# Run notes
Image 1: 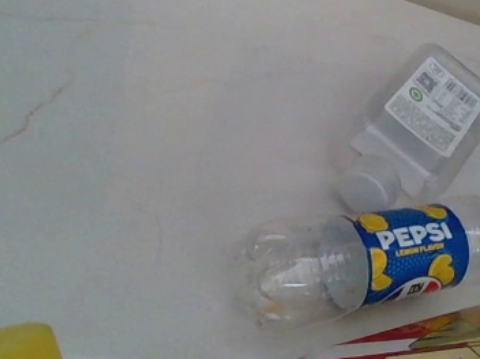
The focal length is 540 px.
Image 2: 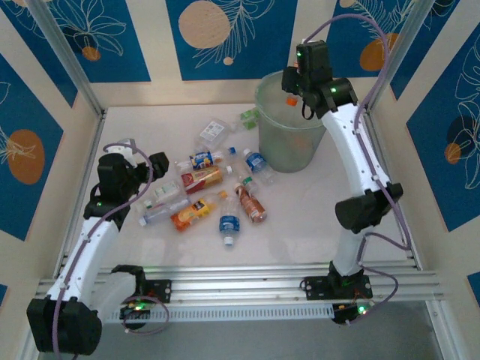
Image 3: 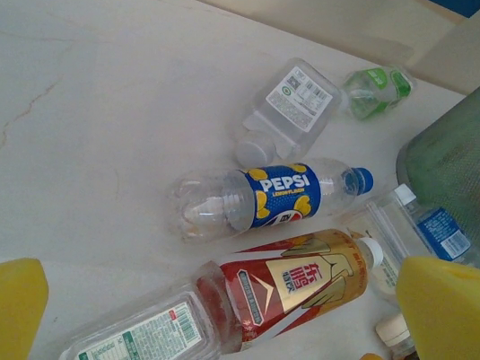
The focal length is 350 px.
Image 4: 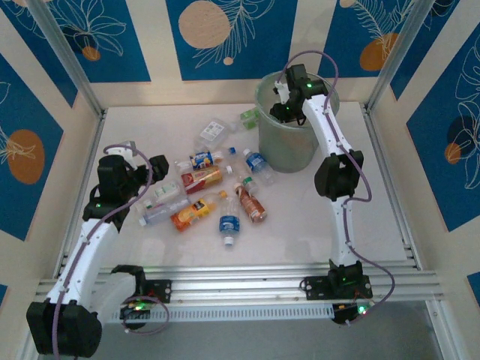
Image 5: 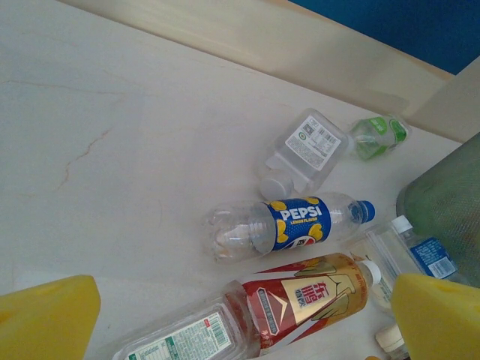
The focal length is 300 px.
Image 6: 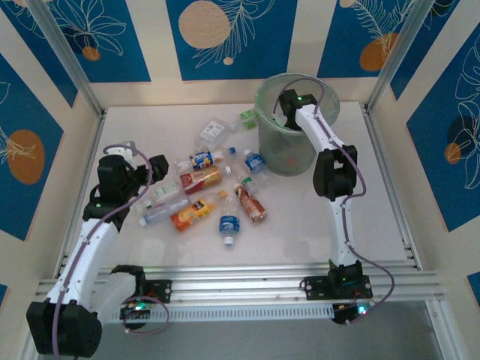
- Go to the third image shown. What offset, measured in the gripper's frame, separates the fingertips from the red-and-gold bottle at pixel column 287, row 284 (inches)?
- Right 2.0 inches / down 5.4 inches / forward 4.9 inches.
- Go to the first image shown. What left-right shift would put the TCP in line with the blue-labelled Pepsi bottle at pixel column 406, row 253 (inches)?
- Right 1.9 inches.
